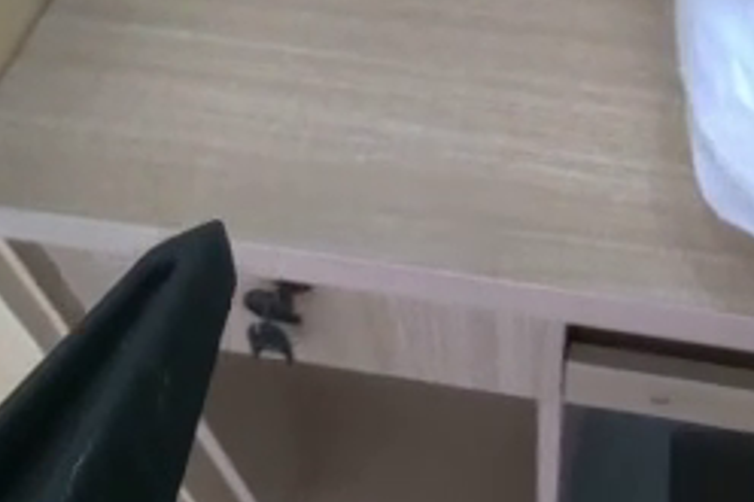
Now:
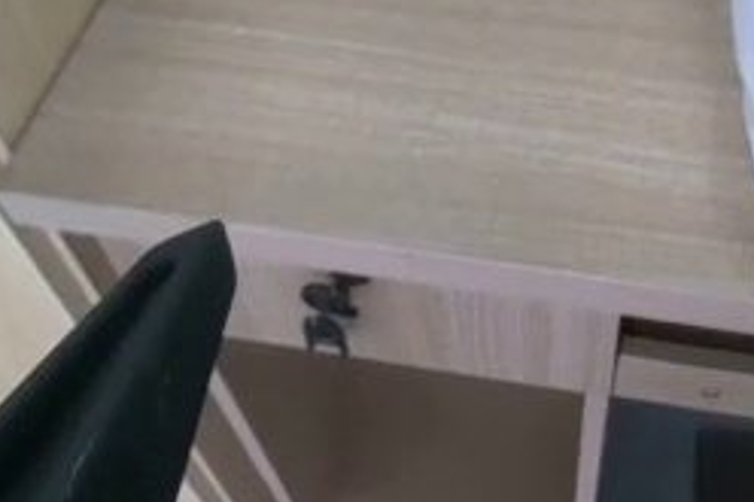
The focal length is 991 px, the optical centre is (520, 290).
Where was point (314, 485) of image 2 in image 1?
[283, 489]
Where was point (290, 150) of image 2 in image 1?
[231, 156]
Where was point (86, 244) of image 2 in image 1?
[32, 251]
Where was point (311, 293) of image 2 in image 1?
[254, 300]
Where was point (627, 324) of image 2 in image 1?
[573, 331]
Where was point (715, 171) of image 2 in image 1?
[659, 178]
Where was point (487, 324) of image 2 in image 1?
[433, 330]
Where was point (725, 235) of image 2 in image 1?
[666, 242]
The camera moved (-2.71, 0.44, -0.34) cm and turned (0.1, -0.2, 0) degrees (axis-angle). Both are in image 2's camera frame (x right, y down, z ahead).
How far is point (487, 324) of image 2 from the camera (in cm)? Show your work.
In image 1: (433, 330)
Lens distortion: small
Corrected for the turn = (433, 330) rotated by (-0.1, 0.2, 0) degrees = (436, 332)
Parallax in x = 436 - 487 = -51 px
Pixels from centre = 436 - 520 = -84 px
Depth = (focal length * move right - pixels from centre * move ahead) / parallax = (991 * (-2.71) - (-84) * (-0.34)) / (-51) = (-2685.61 - 28.56) / (-51) = -2714.17 / (-51) = 53.2 cm
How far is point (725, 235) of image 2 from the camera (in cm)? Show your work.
In image 1: (666, 242)
Lens distortion: small
Corrected for the turn = (666, 242) rotated by (-0.1, 0.2, 0) degrees = (670, 244)
Parallax in x = 670 - 725 = -55 px
Pixels from centre = 670 - 520 = 150 px
Depth = (focal length * move right - pixels from centre * move ahead) / parallax = (991 * (-2.71) - 150 * (-0.34)) / (-55) = (-2685.61 - (-51)) / (-55) = -2634.61 / (-55) = 47.9 cm
